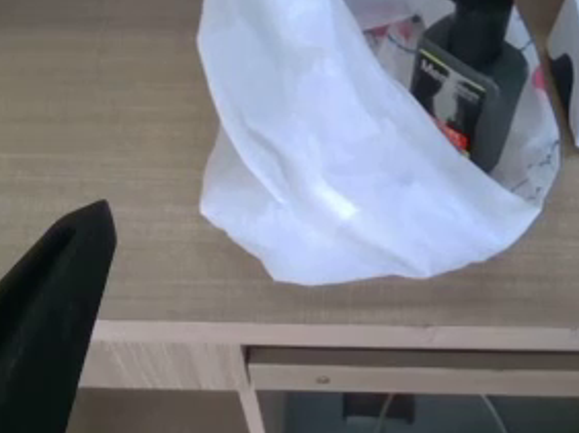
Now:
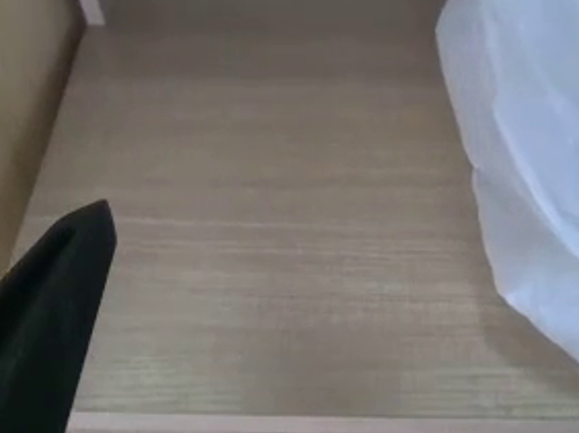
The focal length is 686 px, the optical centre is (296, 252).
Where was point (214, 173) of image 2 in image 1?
out of view
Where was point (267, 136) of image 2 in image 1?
[44, 80]
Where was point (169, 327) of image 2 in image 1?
out of view
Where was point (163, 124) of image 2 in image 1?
out of view
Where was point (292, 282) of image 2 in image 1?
[33, 204]
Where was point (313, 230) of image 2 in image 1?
[63, 161]
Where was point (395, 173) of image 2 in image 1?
[153, 111]
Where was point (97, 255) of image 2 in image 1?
on the gripper
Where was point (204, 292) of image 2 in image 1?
out of view
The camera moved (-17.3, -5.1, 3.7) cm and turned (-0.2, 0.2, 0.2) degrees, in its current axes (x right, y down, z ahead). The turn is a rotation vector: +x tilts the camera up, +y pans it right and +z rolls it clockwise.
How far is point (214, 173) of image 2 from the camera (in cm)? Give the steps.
In image 1: out of view, so can't triangulate
Estimated depth ≈ 46.3 cm
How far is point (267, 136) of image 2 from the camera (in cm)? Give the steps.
In image 1: (44, 80)
Lens distortion: small
Corrected for the turn = (44, 80) rotated by (0.2, -0.2, -0.2) degrees = (40, 78)
Parallax in x = 40 - 267 = -227 px
Pixels from centre = 40 - 296 = -256 px
Depth = (focal length × move right - pixels from centre × move ahead) / parallax = (686 × (-17.3) - (-256) × 3.7) / (-227) = (-11867.8 - (-947.2)) / (-227) = -10920.6 / (-227) = 48.1 cm
